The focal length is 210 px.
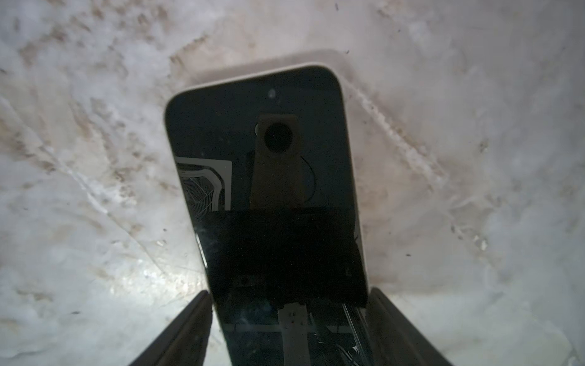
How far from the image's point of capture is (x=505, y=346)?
0.118 m

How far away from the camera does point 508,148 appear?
99 millimetres

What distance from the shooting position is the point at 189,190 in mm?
87

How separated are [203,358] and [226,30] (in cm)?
12.5

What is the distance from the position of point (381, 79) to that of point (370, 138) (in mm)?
24

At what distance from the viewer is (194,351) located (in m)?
0.078

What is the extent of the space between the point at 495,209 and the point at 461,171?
0.027 meters

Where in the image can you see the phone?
(264,151)

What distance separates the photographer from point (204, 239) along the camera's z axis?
3.52 inches

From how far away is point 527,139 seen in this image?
9.9 centimetres

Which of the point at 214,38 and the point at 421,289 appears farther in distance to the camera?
the point at 421,289

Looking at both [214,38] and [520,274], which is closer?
[214,38]

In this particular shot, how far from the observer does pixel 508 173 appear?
4.00 inches

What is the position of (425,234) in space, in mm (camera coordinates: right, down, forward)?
(65, 24, 104)

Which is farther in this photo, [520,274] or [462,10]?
[520,274]

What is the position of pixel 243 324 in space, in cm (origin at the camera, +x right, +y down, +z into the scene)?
(-2.2, 6.0, 9.5)

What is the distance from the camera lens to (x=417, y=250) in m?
0.105

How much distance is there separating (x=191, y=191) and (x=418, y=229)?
0.107 meters
